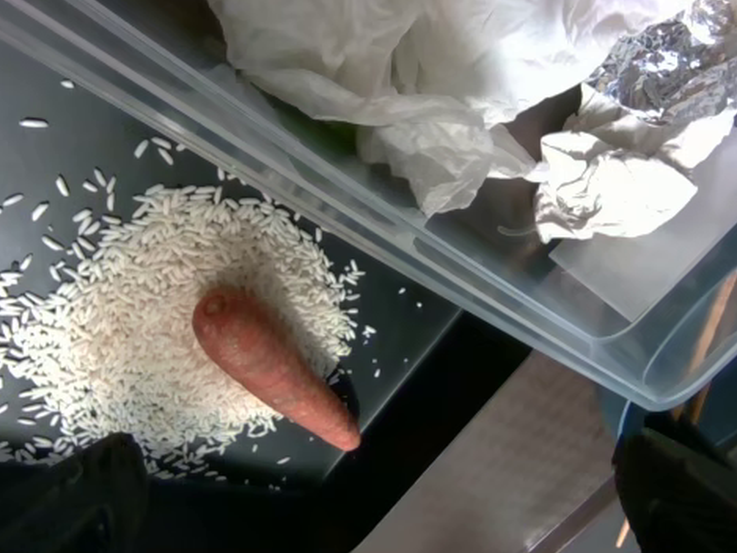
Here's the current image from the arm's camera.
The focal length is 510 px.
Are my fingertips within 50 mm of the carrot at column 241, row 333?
No.

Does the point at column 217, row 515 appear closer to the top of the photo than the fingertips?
No.

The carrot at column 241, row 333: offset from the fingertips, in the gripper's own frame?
47 mm to the left; 25 mm down; 82 mm forward.

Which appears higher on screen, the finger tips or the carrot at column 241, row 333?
The carrot at column 241, row 333.

